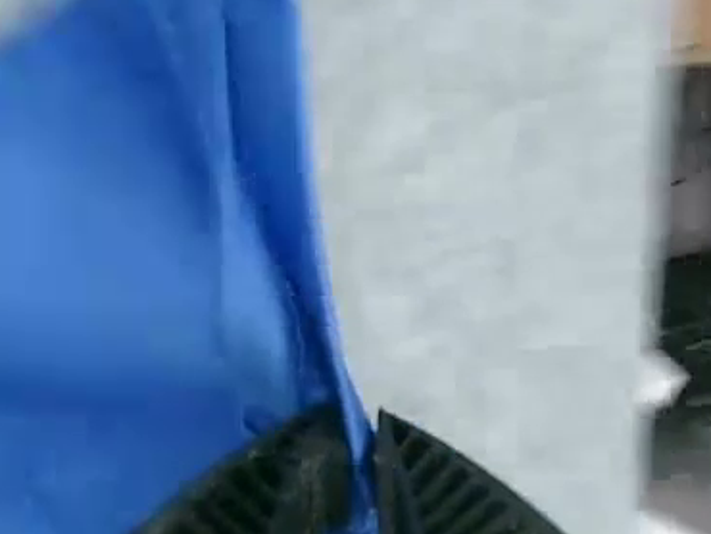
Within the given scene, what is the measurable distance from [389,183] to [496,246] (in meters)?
0.06

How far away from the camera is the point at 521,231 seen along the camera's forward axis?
343mm

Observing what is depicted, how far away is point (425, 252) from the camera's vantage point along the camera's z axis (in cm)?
32.0

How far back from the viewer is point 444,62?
0.31m

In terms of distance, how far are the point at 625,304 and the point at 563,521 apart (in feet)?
0.34

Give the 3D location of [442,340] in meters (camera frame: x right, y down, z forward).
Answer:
(0.033, 0.028, 0.331)

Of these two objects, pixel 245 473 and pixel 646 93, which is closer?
pixel 245 473

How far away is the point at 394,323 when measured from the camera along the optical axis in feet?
1.04

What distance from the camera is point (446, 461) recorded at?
0.12 m

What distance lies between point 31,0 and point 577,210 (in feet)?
0.71

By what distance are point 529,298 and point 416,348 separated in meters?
0.06

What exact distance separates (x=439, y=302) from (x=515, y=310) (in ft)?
0.13

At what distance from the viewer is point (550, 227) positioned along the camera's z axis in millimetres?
350

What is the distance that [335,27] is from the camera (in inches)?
11.28

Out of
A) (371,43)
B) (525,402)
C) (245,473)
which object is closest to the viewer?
(245,473)

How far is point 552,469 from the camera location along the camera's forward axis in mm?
375

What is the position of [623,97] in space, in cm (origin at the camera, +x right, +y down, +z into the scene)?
(11.1, -7.0, 36.0)

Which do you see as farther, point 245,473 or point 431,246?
point 431,246

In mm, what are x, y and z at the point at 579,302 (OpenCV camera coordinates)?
(95, 15, 366)

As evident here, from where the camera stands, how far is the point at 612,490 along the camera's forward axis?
15.69 inches

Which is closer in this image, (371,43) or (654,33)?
(371,43)

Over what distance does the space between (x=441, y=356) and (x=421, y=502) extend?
222mm

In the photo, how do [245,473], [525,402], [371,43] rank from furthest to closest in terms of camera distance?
[525,402], [371,43], [245,473]
